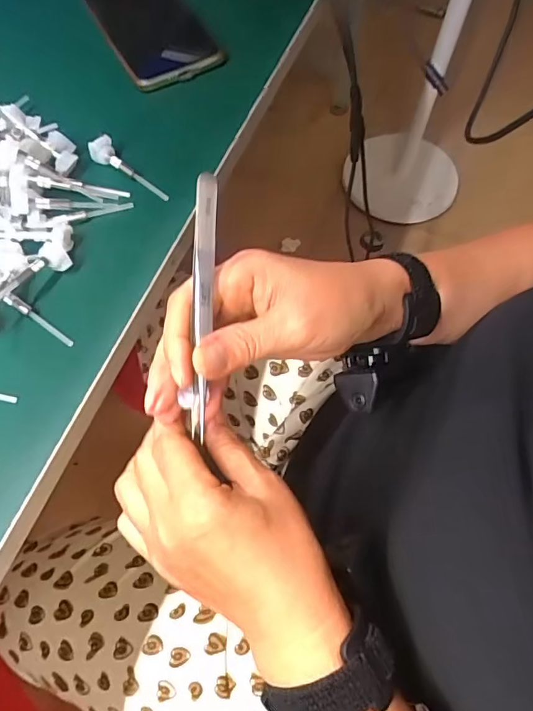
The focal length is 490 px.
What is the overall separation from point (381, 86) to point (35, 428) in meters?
1.615

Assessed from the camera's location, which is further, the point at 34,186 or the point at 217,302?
the point at 34,186

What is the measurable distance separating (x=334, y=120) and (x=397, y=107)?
0.416 m

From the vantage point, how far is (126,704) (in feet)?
1.365

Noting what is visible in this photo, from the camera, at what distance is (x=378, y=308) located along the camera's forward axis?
0.277m

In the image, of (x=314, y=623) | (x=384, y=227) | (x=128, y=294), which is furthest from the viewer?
(x=384, y=227)

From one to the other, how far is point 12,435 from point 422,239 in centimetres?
113.8

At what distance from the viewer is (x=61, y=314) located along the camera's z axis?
1.008 feet

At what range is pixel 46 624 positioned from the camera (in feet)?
1.498

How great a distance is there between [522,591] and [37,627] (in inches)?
16.91

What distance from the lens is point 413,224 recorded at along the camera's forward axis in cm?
120.3

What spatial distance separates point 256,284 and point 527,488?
0.166 meters

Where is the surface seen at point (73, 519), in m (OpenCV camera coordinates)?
(-0.229, 0.195, 0.585)

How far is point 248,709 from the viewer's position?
1.283 feet

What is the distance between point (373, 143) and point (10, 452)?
1149 mm

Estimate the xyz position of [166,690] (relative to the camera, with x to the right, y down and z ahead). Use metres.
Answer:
(-0.082, 0.276, 0.405)

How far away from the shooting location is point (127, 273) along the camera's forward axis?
1.079ft

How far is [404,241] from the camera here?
1.213 m

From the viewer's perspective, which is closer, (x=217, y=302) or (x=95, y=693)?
(x=217, y=302)

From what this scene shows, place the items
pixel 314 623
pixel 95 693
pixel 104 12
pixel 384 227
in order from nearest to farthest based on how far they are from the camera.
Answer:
pixel 314 623, pixel 95 693, pixel 104 12, pixel 384 227

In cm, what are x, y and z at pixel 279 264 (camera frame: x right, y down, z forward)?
(0.7, -4.8, 26.1)

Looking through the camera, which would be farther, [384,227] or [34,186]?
[384,227]

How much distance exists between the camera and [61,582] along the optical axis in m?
0.474
